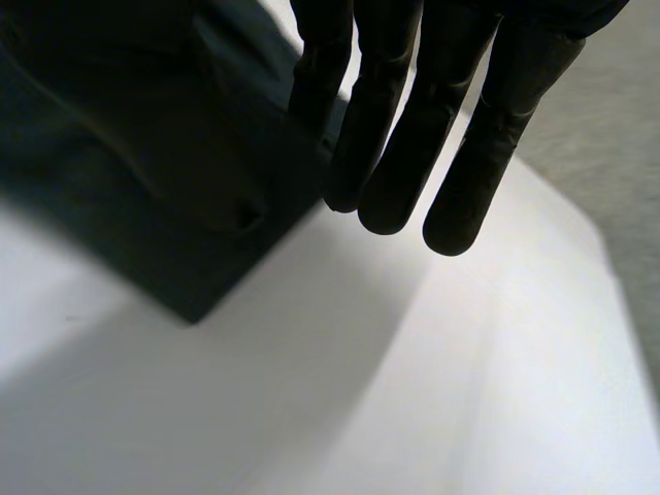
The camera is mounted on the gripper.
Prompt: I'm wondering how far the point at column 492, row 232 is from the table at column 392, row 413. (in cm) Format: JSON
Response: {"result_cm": 20.2}

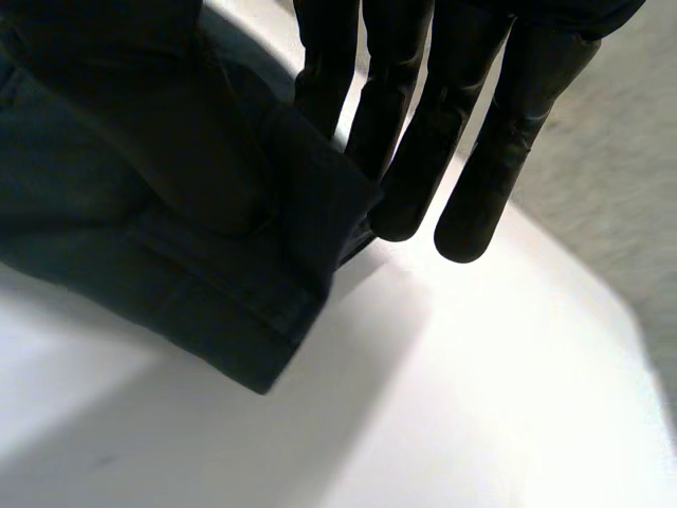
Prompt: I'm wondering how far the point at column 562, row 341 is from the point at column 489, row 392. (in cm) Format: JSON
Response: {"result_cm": 14.0}

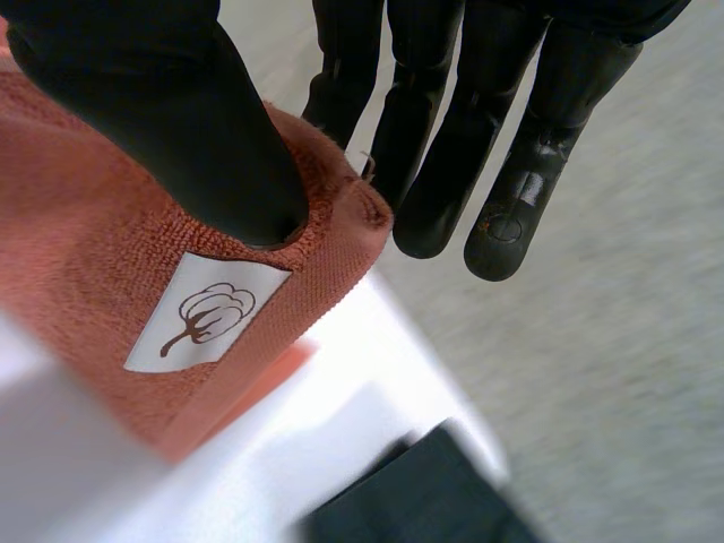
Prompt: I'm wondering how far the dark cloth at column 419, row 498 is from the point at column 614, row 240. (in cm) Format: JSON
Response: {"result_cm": 38.1}

